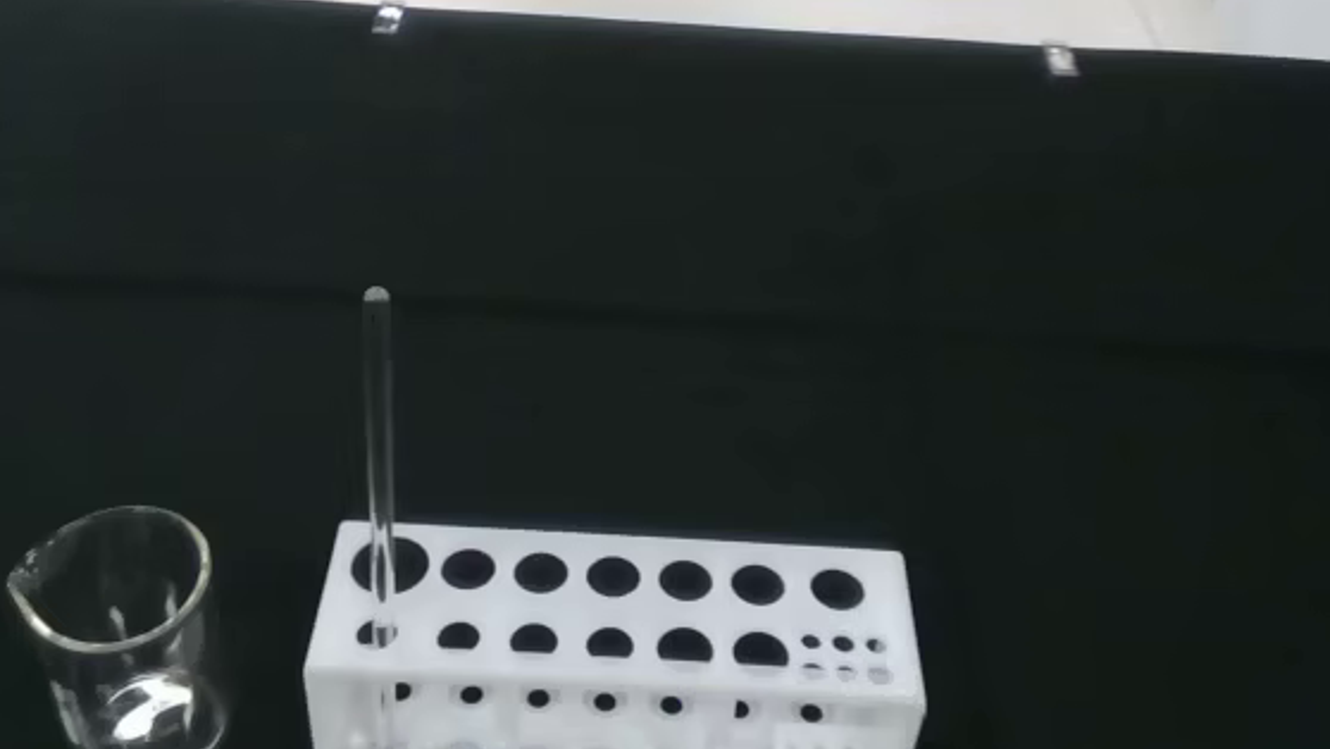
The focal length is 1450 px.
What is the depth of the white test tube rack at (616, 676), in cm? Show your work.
True size ≈ 22.8 cm
Edge pixels: (303, 669), (921, 669)
Size in the image = 921 - 303 = 618 px
Distance from the camera = focal length * true size / size in the image = 1450 * 22.8 / 618 = 53.5 cm
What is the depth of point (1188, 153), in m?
0.998
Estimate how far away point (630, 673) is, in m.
0.537
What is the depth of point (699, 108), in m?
1.002
